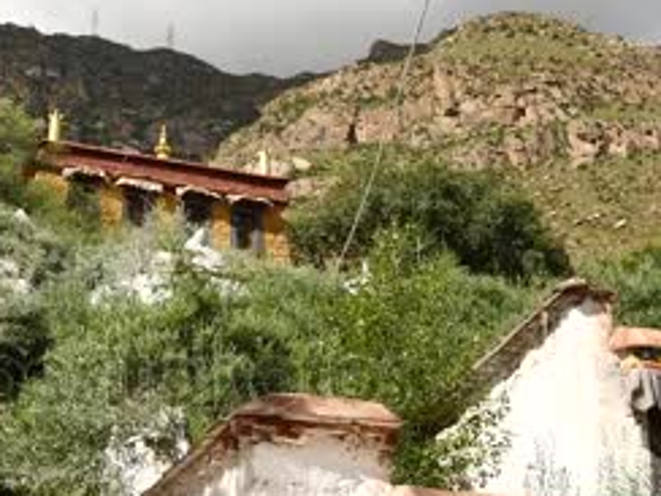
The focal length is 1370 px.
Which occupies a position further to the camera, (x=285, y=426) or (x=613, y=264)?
(x=613, y=264)

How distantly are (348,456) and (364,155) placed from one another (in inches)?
2444

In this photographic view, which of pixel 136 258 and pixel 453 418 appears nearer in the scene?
pixel 453 418

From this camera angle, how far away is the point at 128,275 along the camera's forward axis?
27511mm

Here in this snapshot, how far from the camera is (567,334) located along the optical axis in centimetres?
1726

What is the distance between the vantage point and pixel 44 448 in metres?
18.2

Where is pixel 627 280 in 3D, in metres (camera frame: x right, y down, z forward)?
(7.06, 0.77, 34.19)

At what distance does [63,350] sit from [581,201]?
177 feet

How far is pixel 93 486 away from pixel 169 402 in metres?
1.86

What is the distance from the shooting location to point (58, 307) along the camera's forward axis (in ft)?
78.6

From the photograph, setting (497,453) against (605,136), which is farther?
(605,136)

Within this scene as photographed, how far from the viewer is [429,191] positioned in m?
46.7

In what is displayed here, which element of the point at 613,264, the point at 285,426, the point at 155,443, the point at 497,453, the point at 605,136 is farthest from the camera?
the point at 605,136

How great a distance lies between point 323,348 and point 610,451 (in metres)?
4.61

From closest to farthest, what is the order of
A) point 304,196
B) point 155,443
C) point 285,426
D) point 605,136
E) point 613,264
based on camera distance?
point 285,426
point 155,443
point 613,264
point 304,196
point 605,136

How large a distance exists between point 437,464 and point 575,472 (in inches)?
103

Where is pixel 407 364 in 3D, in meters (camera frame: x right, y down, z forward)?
(0.87, 1.34, 16.03)

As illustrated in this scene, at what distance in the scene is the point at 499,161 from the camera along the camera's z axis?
7923 centimetres

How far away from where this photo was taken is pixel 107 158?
47.8m

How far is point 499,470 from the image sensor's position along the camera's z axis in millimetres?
15869

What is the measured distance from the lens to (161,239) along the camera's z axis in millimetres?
31426

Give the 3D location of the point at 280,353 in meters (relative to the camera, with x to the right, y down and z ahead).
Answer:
(-0.76, 1.59, 20.63)

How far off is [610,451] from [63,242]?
2001cm
